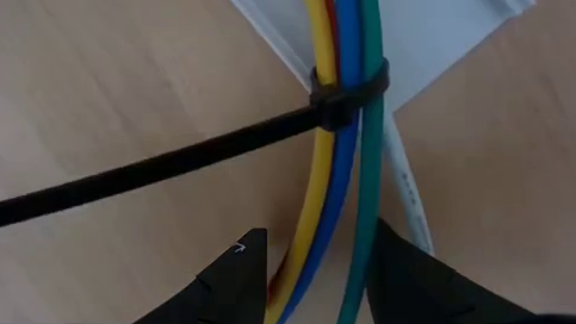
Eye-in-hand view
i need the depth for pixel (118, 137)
10.0 cm
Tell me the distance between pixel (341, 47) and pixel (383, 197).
3.9 cm
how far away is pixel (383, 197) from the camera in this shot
10.0 cm
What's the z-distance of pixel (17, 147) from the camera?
10.3 cm
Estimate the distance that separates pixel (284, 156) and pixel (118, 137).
4.4 cm
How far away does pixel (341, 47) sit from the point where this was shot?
8.5 cm
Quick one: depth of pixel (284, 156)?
9.8 cm
